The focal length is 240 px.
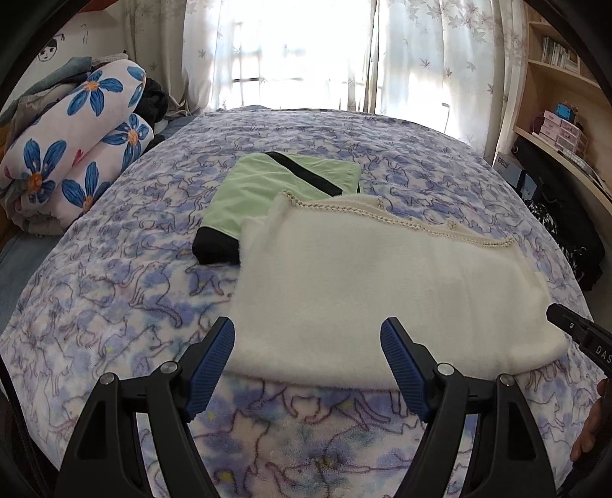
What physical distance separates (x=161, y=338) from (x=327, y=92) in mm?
1351

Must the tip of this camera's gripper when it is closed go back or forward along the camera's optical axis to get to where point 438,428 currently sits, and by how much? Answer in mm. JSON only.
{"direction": "back", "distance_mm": 85}

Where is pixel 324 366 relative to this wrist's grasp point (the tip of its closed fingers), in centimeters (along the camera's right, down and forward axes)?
(2.1, 7.7, 10.1)

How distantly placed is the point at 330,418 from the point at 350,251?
220mm

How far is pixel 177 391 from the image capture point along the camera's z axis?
64 millimetres

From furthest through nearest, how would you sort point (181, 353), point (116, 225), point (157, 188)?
point (157, 188) > point (116, 225) > point (181, 353)

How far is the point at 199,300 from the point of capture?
0.988 feet

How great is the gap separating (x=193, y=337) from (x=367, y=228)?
0.960 ft

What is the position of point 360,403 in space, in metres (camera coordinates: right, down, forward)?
(0.059, 0.153, 0.214)

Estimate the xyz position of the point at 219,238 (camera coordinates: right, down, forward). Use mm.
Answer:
(-129, -32, 342)

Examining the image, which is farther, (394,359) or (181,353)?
(181,353)

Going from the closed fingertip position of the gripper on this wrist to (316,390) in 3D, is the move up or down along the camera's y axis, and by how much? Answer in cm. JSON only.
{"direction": "down", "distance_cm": 10.6}

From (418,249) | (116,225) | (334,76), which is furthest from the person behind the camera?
(334,76)

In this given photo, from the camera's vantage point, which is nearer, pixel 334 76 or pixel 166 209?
pixel 166 209

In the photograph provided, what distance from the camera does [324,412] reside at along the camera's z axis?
0.21 meters

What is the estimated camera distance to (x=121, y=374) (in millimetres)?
204

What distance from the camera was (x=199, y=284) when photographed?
32.1cm

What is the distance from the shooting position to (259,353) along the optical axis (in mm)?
240

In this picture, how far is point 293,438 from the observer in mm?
185

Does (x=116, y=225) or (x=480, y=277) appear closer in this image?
(x=480, y=277)

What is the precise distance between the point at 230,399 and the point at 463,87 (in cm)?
154.8

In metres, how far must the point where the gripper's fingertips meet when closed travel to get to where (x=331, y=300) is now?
0.16

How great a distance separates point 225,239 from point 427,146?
2.779ft

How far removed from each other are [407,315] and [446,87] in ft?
4.55

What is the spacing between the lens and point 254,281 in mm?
291

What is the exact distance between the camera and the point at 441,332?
0.833ft

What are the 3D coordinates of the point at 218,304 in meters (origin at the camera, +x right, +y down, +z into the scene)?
(-0.115, 0.060, 0.299)
